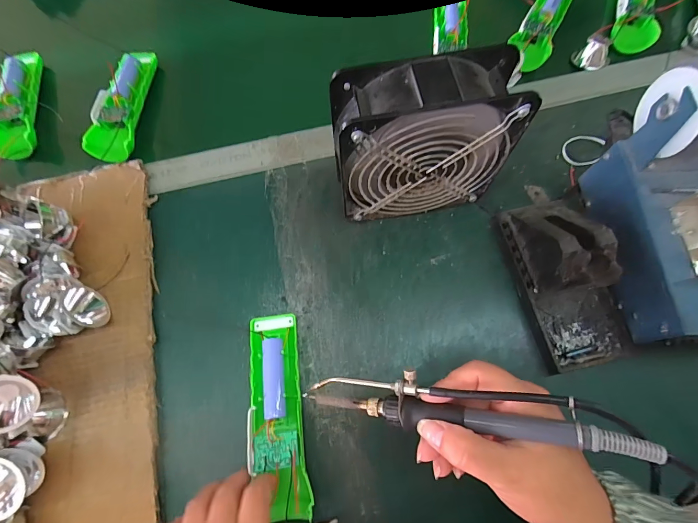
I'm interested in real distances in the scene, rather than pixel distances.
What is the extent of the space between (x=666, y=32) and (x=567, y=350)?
0.54m

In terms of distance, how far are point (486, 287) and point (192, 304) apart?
29.3 cm

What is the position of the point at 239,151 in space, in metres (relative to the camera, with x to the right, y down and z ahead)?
(-0.129, -0.129, 0.413)

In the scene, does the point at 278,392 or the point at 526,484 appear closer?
the point at 526,484

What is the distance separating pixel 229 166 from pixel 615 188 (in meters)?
0.40

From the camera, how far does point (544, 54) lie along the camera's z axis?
43.2cm

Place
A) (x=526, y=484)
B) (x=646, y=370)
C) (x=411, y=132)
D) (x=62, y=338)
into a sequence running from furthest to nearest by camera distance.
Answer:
(x=646, y=370), (x=62, y=338), (x=411, y=132), (x=526, y=484)

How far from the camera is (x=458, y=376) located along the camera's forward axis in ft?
0.73

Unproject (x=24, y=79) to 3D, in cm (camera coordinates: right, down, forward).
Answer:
(-41.2, -23.1, 44.7)

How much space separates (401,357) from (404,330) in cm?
2.6

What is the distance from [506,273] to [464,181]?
10.1cm

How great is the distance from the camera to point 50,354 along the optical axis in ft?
1.07

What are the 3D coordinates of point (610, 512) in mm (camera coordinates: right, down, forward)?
(149, 144, 201)

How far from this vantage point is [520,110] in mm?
253

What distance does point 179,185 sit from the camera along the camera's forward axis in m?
0.40

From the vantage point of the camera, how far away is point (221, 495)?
0.815 feet

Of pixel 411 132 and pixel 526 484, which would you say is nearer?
pixel 526 484

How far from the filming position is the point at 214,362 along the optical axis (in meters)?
0.33

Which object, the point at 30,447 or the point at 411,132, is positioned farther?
the point at 30,447

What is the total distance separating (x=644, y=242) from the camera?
29.7cm

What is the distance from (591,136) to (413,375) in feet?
1.18

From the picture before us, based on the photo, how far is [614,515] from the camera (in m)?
0.20

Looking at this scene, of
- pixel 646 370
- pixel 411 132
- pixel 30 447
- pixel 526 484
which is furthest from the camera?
pixel 646 370
